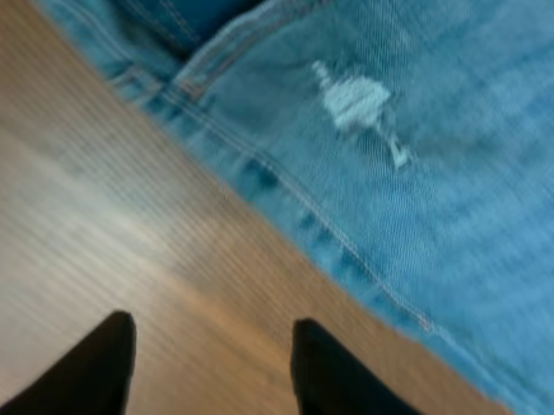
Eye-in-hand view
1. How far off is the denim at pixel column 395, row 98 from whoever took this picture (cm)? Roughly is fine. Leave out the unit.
14
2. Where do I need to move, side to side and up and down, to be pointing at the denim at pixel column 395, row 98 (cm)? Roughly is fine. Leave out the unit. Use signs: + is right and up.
[6, 4]
